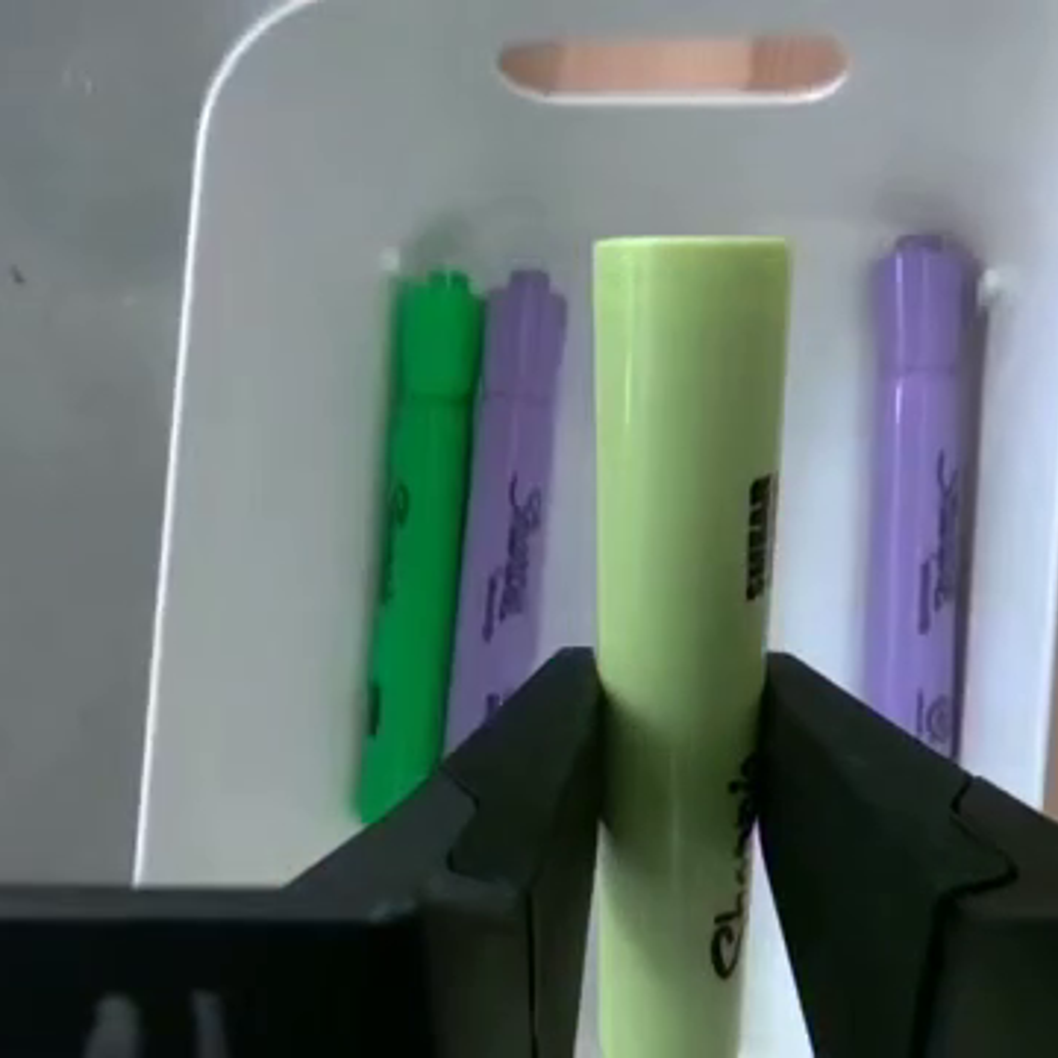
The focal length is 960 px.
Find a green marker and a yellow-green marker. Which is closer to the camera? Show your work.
Green marker: at (418, 530), depth: about 19.0 cm
Yellow-green marker: at (689, 559), depth: about 8.0 cm
Compare the depths: 8.0 < 19.0
Closer: yellow-green marker
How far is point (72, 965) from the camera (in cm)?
3.5
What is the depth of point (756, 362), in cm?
7.8
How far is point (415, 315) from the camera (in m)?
0.19
